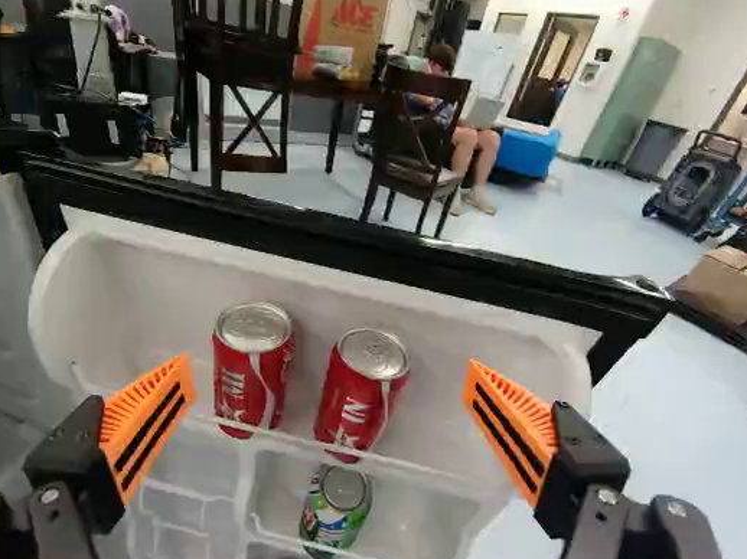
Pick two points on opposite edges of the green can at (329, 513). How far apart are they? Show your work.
Physical size ~ 6.0 cm
Endpoints: (304, 507), (364, 523)
Apparent size = sqrt((364 - 304)**2 + (523 - 507)**2) = 62 px
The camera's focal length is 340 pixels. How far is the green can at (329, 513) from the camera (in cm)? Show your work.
Distance = focal length * physical size / apparent size = 340 * 6.0 / 62 = 32.9 cm
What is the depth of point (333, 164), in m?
3.293
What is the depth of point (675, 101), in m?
5.296
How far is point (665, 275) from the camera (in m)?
2.390
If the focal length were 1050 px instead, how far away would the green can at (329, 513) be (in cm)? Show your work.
Distance = focal length * physical size / apparent size = 1050 * 6.0 / 62 = 101.6 cm
